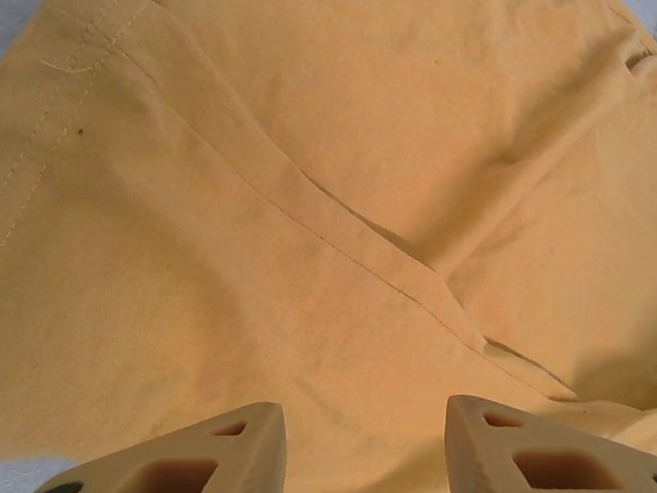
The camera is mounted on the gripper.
The spot at x=371, y=282 — depth? Measure in centimetres. No need to be exact.
=> 22 cm
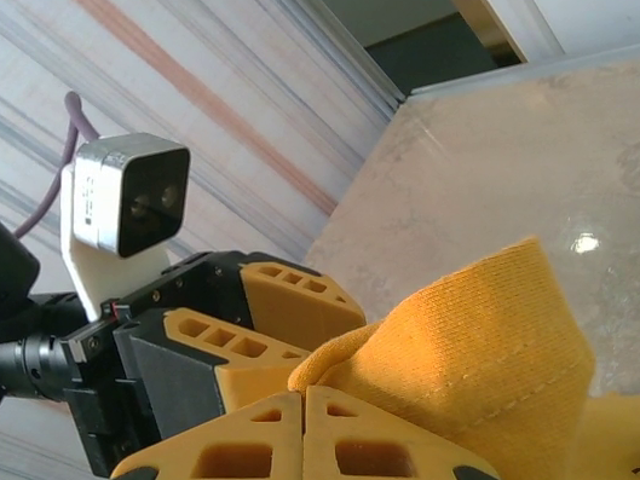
The spot at x=297, y=229 — depth? Measure in centimetres. No need to be exact.
=> 89 cm
